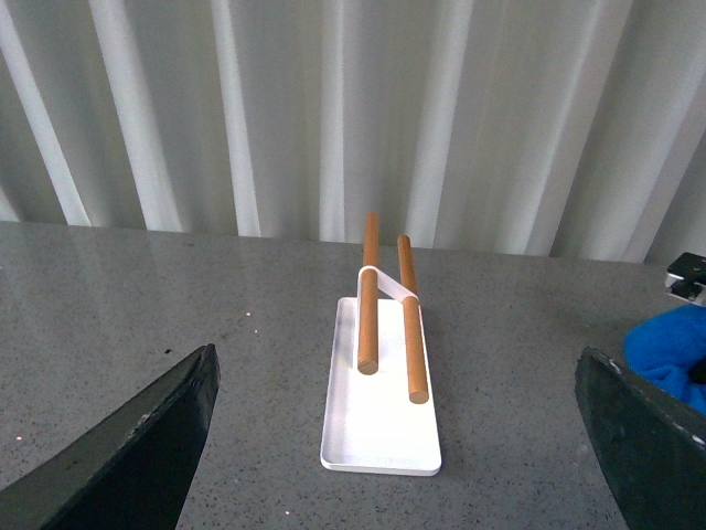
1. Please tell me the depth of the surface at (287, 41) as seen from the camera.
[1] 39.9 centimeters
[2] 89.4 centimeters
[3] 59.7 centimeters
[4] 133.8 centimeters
3
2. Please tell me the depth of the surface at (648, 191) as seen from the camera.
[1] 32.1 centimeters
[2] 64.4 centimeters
2
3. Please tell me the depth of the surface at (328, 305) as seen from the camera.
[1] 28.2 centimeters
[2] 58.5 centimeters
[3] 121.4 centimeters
2
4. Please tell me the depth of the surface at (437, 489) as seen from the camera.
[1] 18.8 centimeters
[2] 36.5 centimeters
2
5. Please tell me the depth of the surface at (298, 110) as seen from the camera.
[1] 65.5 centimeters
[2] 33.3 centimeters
1
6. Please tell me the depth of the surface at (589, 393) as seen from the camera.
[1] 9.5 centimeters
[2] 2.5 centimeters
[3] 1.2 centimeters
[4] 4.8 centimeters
1
